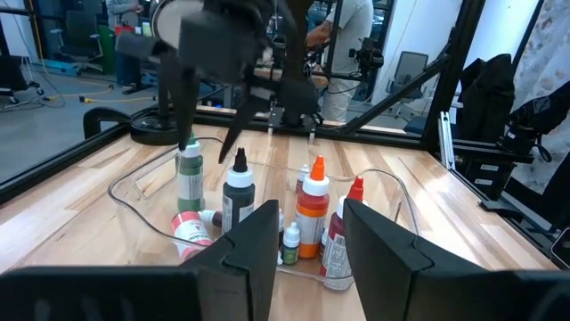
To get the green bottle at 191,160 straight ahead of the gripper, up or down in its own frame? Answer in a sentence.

It's down.

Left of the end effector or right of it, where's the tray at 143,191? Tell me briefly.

My answer: left.

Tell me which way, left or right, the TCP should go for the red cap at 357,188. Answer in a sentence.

It's right for the red cap at 357,188.

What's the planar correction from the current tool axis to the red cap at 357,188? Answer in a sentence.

The gripper should go 0.055 metres right and 0.058 metres down.

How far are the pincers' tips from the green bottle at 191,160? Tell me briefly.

About 0.286 metres.

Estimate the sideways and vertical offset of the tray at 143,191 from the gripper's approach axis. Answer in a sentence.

To center the tray at 143,191 on the tool axis, the gripper moves 0.228 metres left and 0.132 metres down.

